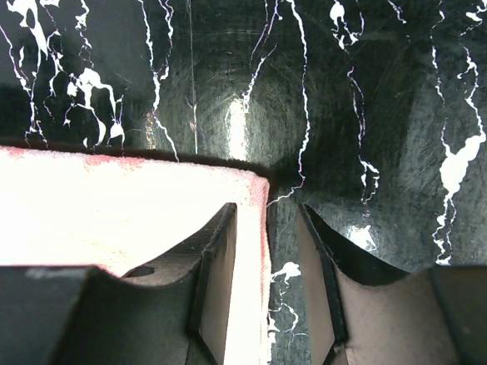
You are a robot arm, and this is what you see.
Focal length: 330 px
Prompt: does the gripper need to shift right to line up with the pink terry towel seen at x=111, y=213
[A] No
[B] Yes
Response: [A]

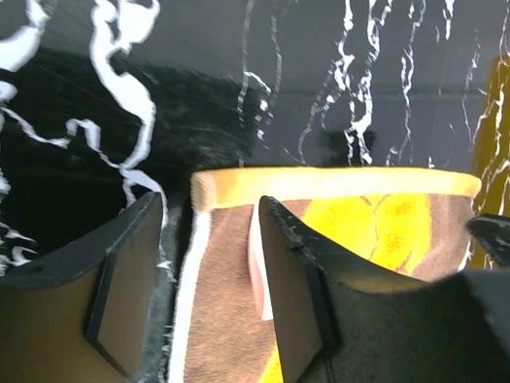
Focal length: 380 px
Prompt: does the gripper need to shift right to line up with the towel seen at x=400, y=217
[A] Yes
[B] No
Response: [A]

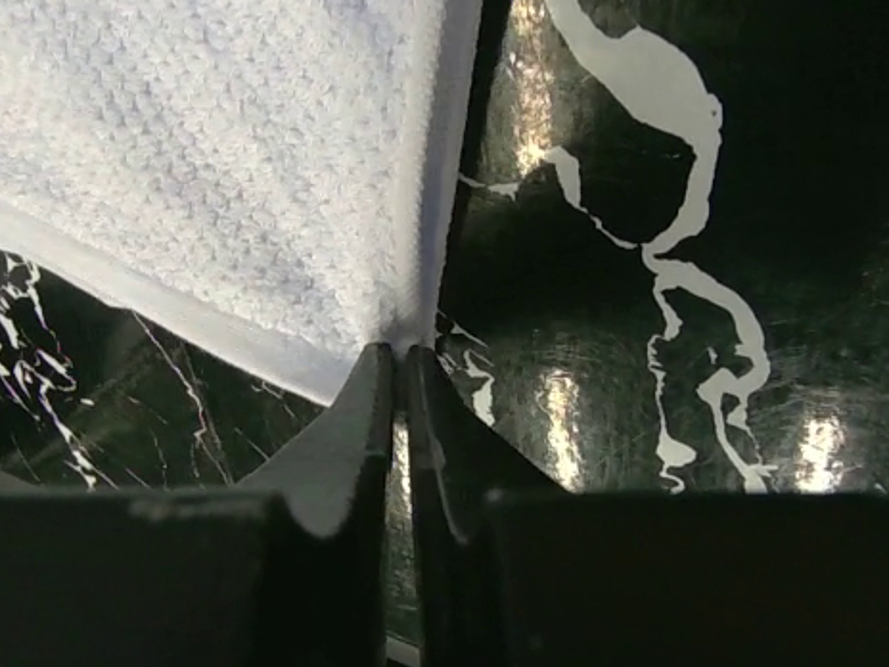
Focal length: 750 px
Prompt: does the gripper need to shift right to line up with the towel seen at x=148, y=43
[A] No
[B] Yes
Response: [A]

